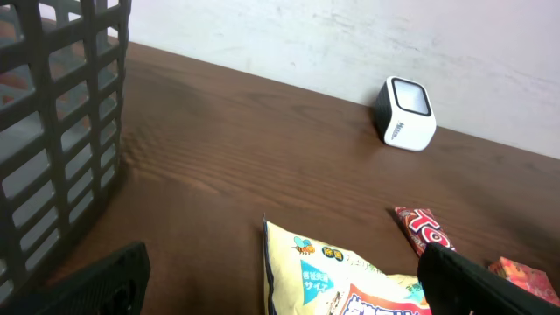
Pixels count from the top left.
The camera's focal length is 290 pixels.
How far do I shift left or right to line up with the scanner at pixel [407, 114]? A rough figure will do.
8 in to the right.

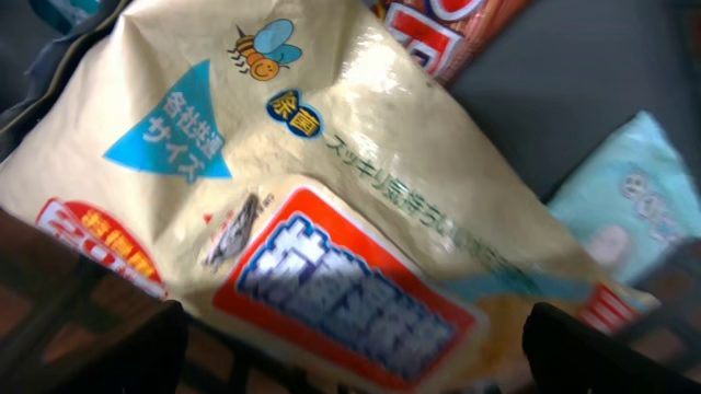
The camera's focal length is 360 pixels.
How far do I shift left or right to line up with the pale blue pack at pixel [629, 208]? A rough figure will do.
6 in to the right.

